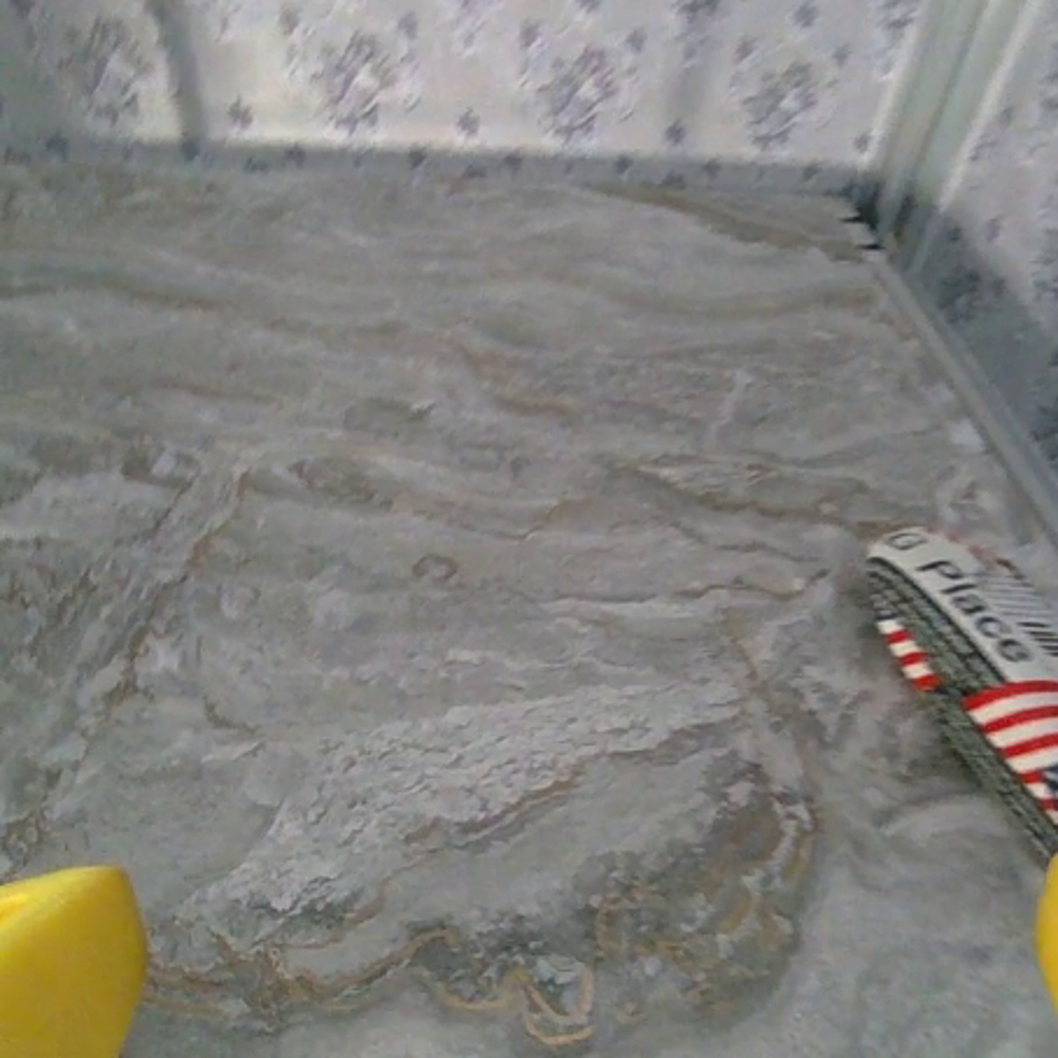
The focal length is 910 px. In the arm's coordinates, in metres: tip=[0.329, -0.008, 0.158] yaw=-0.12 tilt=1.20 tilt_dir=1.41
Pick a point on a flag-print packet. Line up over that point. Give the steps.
Flag-print packet: at (1021, 700)
Going straight down, the gripper lands: below the image
Error right in the image: about 0.132 m
Error up in the image: about 0.105 m
Image right, in the arm's axes = (cos(yaw), sin(yaw)) = (cos(-0.12), sin(-0.12)) = (0.993, -0.120)
Image up, in the arm's axes = (-sin(yaw), cos(yaw)) = (0.120, 0.993)
Move = error right * image right + error up * image up = 0.132 * (0.993, -0.120) + 0.105 * (0.120, 0.993) = (0.144, 0.088) m
New position = tip + move = (0.329, -0.008) + (0.144, 0.088) = (0.473, 0.080) m
Distance to move = sqrt(0.144^2 + 0.088^2) = 0.169 m
Lined up before moving (within 0.02 m)? 0.169 >= 0.02, so no
